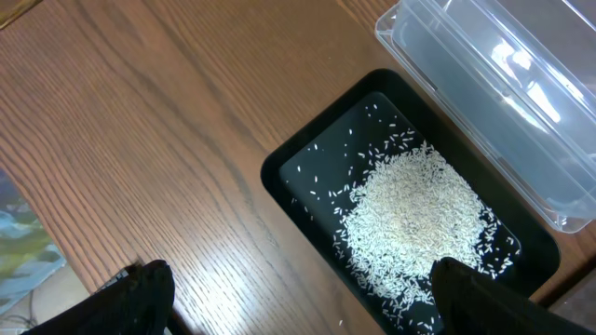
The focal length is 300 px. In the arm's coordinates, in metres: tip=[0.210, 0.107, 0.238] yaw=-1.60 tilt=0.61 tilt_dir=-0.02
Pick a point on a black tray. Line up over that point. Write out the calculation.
Black tray: at (382, 97)
Spot straight below the gripper: (299, 231)
Gap right in the picture ≈ 0.096 m
Gap up in the picture ≈ 0.157 m
Picture right, in the arm's axes = (cos(yaw), sin(yaw)) = (cos(-1.60), sin(-1.60)) = (-0.029, -1.000)
Picture up, in the arm's axes = (-sin(yaw), cos(yaw)) = (1.000, -0.029)
Move = gap right * picture right + gap up * picture up = 0.096 * (-0.029, -1.000) + 0.157 * (1.000, -0.029) = (0.154, -0.101) m
Target = tip + move = (0.210, 0.107) + (0.154, -0.101) = (0.364, 0.006) m
Distance to move = sqrt(0.154^2 + (-0.101)^2) = 0.184 m
Lined up already (within 0.02 m)? 0.184 >= 0.02, so no
